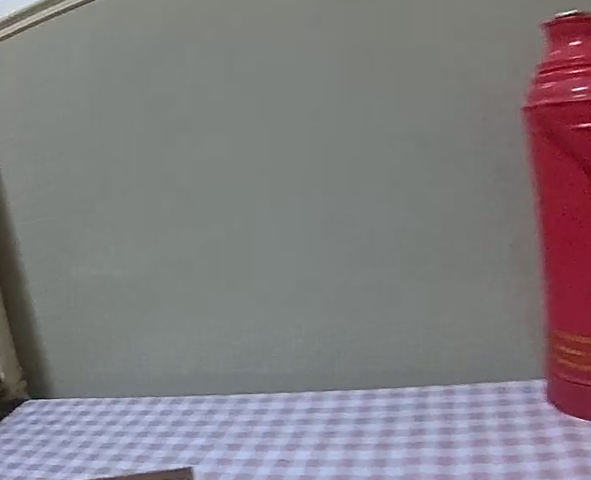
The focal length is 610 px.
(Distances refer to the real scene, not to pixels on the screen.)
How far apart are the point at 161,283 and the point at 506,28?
0.513m

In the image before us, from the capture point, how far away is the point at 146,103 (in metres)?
0.733

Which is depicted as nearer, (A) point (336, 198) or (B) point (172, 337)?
(A) point (336, 198)

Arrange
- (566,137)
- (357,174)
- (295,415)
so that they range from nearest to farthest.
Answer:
1. (566,137)
2. (295,415)
3. (357,174)

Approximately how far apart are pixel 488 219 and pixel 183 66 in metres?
0.387

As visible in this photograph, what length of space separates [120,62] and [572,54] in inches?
20.46

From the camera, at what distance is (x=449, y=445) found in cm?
51.3

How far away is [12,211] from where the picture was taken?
805 mm

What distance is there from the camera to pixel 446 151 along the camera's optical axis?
65.0 cm

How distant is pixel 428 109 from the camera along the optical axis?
2.130 ft

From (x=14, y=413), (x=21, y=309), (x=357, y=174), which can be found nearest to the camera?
(x=357, y=174)

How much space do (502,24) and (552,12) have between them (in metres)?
0.060

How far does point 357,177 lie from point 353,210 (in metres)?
0.037

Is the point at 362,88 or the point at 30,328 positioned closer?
the point at 362,88

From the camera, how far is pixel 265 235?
0.716 meters

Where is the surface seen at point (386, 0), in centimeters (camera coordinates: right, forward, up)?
(10.9, 64.5, 26.6)

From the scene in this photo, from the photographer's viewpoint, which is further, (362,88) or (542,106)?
(362,88)

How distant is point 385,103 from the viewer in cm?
66.1

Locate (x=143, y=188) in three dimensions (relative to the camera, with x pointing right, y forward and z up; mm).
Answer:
(-185, 749, 66)

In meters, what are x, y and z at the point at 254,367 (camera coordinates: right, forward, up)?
(-0.049, 0.741, -0.154)

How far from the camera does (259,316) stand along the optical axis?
28.75 inches

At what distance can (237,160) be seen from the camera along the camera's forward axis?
71.2cm

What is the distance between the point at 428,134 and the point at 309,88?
0.139 metres
